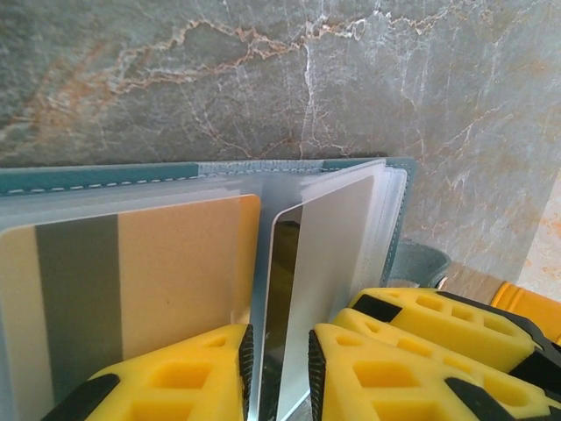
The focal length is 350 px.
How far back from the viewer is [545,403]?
9.1cm

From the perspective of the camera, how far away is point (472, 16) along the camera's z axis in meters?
0.155

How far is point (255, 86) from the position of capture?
0.088 metres

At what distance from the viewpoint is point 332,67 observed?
0.343ft

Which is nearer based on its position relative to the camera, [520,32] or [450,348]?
[450,348]

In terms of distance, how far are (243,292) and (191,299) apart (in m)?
0.016

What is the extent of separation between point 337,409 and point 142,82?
7.3 cm

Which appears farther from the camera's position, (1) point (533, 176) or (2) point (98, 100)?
(1) point (533, 176)

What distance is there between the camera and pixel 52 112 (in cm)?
6.0

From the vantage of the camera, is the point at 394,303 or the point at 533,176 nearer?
the point at 394,303

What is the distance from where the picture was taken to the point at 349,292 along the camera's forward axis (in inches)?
5.38

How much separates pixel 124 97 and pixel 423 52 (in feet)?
0.392

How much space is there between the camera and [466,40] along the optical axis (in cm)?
15.9

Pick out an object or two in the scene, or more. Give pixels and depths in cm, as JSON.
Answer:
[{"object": "silver-grey card", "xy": [329, 238], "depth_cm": 10.9}, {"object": "tan card", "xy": [150, 281], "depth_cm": 6.9}]

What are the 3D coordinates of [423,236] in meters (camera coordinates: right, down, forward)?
(0.084, 0.014, 0.196)

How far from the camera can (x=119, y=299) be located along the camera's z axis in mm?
66

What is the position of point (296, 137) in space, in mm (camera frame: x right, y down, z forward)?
(6, -22, 103)

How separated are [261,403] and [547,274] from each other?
1.904 feet
